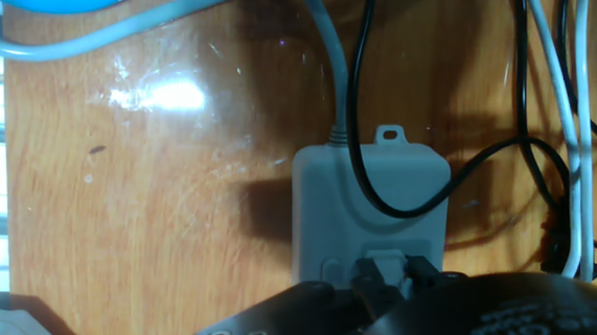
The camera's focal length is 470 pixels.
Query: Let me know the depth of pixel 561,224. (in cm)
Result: approx. 26.2 centimeters
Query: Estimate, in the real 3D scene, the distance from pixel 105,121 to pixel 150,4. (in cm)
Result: approx. 5.7 centimeters
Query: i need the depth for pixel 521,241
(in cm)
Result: approx. 26.2 centimeters
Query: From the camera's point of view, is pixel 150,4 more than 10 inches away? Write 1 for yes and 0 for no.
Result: 0
